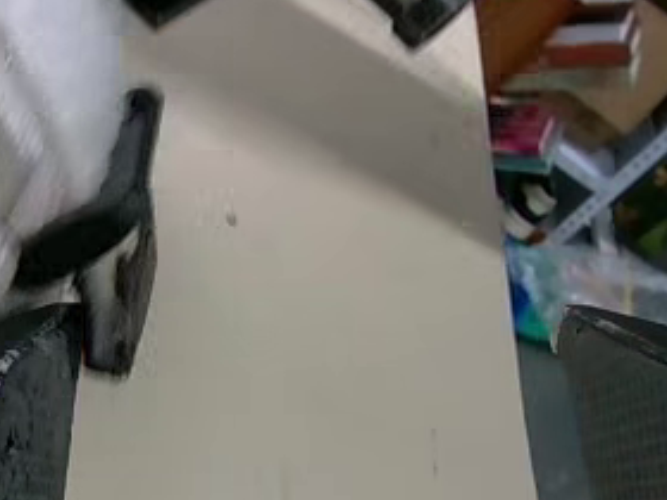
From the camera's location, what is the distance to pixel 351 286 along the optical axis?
198mm

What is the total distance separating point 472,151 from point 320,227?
0.268ft

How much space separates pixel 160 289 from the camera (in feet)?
0.523

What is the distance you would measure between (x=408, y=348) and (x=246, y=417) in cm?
5.2

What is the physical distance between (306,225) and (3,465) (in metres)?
0.134

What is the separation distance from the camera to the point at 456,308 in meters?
0.216

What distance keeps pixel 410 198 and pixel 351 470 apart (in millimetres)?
86

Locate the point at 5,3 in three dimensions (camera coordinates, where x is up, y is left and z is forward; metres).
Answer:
(0.020, 0.027, 0.076)

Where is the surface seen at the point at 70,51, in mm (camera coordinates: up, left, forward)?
(18, 23, 82)

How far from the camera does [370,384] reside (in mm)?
183

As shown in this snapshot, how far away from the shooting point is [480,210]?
249mm

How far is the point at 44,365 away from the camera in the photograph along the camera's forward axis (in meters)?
0.084

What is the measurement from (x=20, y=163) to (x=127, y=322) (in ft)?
0.237

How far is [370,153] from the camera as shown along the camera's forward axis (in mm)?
234

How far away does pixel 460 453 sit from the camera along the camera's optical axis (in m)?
0.187

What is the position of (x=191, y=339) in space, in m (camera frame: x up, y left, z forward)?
(-0.015, 0.024, 0.158)

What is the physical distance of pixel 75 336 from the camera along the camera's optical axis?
0.104 meters
